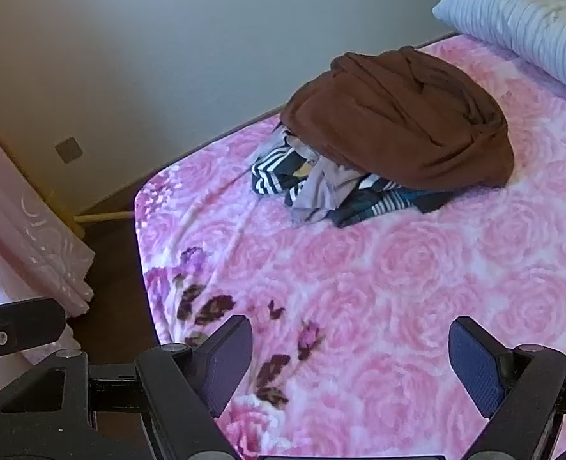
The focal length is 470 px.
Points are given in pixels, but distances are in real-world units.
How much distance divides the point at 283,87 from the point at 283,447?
1876 millimetres

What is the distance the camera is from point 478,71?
87.2cm

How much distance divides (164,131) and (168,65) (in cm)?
31.2

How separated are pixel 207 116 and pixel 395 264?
1655 mm

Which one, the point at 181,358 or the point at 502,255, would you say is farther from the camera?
the point at 502,255

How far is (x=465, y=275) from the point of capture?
0.589 metres

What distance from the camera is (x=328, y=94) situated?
777 millimetres

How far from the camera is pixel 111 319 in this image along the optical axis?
67.13 inches

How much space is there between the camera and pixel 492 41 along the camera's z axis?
913 millimetres

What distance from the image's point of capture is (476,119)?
2.301 ft

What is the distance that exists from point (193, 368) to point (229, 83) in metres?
2.070

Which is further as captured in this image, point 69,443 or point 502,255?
point 502,255

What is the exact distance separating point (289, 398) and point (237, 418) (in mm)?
70

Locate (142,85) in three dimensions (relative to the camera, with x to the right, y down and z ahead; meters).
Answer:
(-0.611, -0.604, 1.899)

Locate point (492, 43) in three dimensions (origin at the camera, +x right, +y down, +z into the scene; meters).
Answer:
(0.458, -0.411, 0.914)

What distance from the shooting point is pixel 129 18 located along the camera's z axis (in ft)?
5.587

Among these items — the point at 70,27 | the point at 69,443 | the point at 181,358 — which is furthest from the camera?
the point at 70,27

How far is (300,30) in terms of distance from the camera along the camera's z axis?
1.989 m

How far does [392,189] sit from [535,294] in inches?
10.43

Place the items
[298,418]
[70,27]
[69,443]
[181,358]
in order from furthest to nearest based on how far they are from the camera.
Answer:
[70,27] > [298,418] > [181,358] > [69,443]

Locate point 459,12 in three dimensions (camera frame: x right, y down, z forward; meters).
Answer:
(0.399, -0.497, 0.947)

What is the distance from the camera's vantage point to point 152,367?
0.086 meters

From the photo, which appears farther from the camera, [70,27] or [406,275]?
[70,27]
